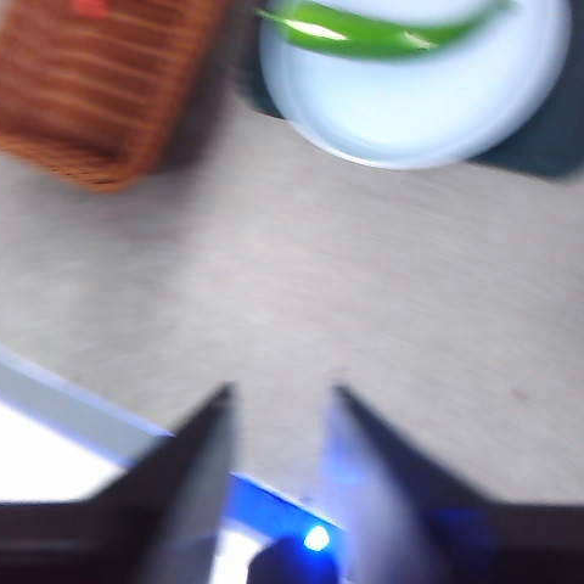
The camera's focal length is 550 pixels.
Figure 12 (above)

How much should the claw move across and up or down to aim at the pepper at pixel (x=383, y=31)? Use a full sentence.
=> The planar move that aligns the end effector with the pepper at pixel (x=383, y=31) is 0.071 metres to the right and 0.102 metres up.
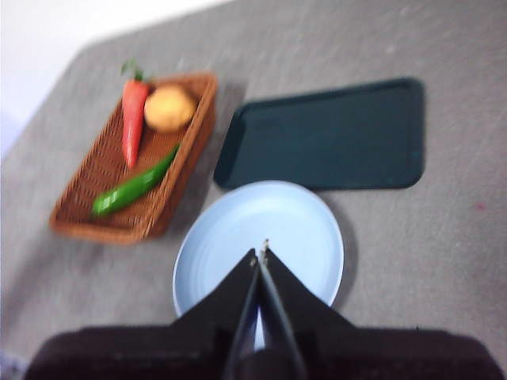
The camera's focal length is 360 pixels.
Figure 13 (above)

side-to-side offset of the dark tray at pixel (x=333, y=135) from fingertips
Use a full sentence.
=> To line the gripper up with the dark tray at pixel (x=333, y=135), it needs to move 0.095 metres to the right.
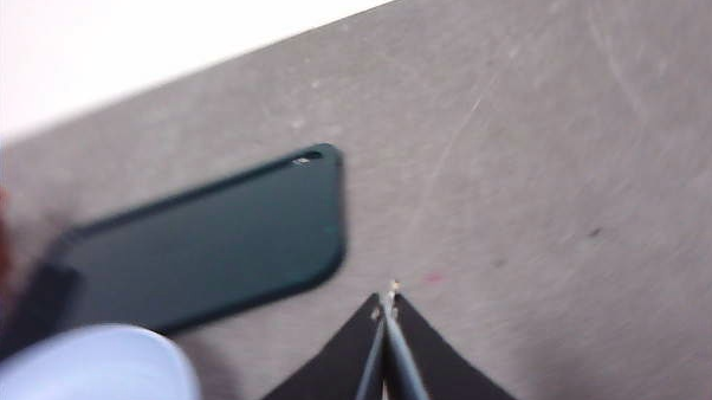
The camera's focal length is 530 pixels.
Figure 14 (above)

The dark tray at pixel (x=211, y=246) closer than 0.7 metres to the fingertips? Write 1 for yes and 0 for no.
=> 1
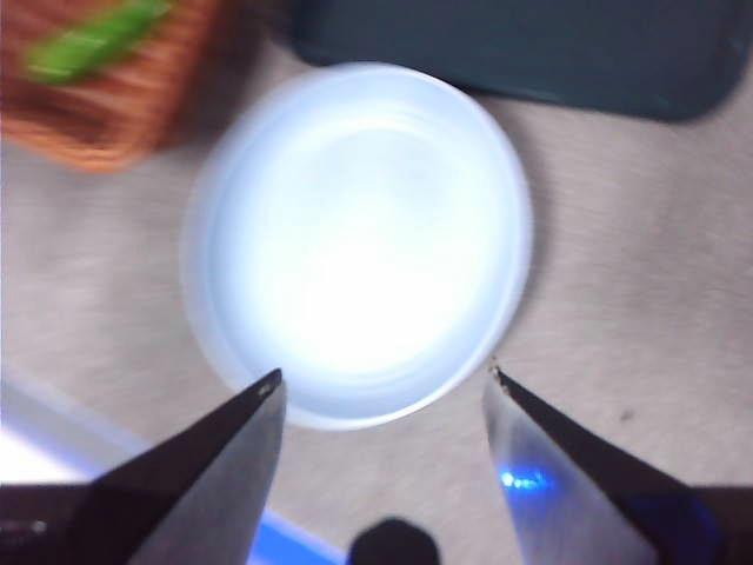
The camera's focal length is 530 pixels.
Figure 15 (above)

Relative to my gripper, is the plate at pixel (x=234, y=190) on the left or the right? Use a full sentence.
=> To line up with the plate at pixel (x=234, y=190), the gripper must shift left.
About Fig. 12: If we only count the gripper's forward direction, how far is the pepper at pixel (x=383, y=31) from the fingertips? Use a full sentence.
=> The axial distance from the jaws to the pepper at pixel (x=383, y=31) is 0.310 metres.
